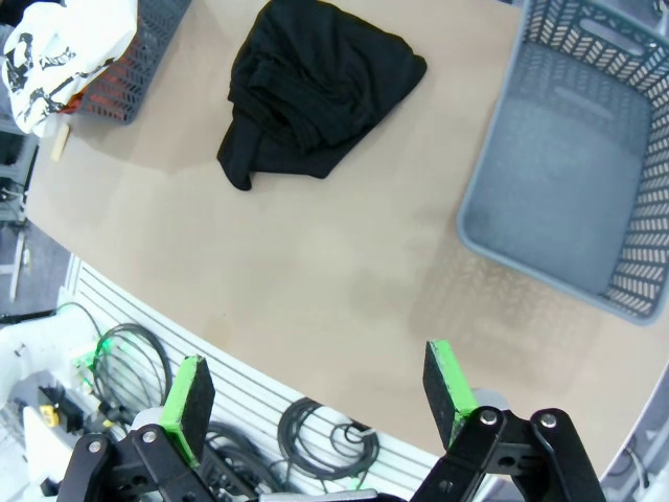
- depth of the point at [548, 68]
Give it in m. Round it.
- roughly 0.39m
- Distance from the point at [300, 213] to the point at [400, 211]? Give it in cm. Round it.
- roughly 13cm
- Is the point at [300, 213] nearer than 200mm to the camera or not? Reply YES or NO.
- NO
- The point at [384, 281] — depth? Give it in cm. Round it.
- roughly 46cm
